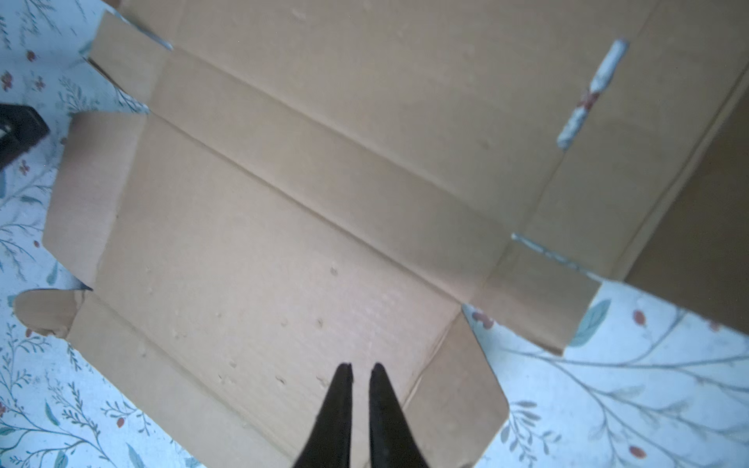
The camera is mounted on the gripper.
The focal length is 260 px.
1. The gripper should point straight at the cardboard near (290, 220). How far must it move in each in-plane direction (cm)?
4.8 cm left / 0.7 cm up
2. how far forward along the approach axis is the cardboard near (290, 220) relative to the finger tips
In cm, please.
11.0 cm
